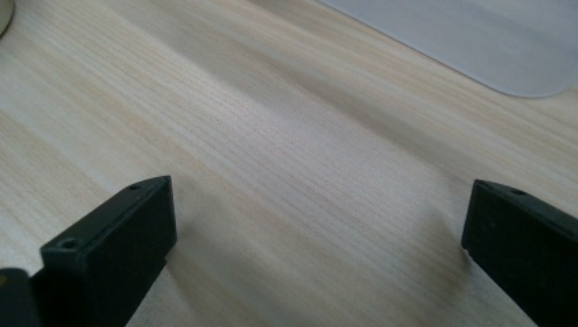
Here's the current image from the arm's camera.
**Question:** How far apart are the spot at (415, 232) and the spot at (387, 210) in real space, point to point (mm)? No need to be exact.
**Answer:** 11 mm.

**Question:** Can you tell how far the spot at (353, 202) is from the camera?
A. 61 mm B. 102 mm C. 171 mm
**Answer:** B. 102 mm

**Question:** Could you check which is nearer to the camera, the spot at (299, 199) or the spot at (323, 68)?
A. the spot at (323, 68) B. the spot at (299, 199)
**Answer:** B. the spot at (299, 199)

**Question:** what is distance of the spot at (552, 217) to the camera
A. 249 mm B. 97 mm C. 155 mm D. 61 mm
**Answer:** D. 61 mm

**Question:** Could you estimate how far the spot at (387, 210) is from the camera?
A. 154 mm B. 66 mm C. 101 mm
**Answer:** C. 101 mm

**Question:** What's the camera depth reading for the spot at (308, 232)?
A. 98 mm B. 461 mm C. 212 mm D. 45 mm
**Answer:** A. 98 mm

